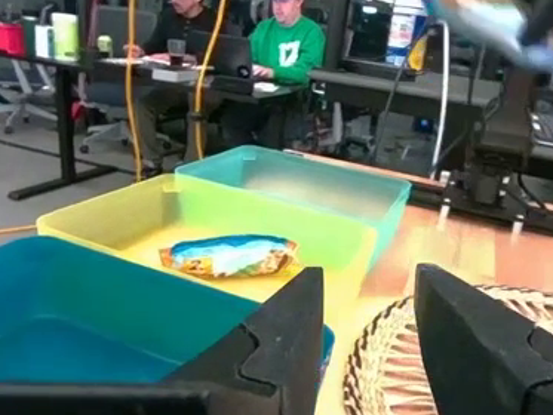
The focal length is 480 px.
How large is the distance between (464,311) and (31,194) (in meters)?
3.040

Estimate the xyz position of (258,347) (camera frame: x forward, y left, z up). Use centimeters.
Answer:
(6.7, 0.2, -1.9)

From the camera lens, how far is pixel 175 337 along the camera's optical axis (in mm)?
356

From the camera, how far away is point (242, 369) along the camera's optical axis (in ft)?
0.201

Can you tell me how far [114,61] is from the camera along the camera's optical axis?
7.437ft

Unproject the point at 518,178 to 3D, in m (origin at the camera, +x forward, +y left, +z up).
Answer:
(0.715, -0.377, 0.045)

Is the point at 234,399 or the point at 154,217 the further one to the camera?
the point at 154,217

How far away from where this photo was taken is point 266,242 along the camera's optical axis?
477 millimetres

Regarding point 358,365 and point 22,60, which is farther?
point 22,60

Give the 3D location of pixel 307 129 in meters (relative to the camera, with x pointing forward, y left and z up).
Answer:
(2.676, -0.179, 0.434)

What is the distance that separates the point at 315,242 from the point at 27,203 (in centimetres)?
257.2

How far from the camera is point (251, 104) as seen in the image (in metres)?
2.435

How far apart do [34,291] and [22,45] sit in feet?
8.126

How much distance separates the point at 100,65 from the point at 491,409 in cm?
246.7

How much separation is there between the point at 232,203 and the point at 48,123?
414.0 centimetres

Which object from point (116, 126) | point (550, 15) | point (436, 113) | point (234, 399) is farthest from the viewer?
point (116, 126)

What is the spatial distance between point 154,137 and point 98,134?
924 mm

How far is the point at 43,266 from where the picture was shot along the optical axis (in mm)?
384

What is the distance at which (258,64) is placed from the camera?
2624 mm

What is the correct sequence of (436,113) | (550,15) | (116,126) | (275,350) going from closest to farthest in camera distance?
(275,350), (550,15), (436,113), (116,126)

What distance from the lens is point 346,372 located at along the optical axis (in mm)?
365

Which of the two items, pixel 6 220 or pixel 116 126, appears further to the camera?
pixel 116 126

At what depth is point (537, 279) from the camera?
54.1 centimetres
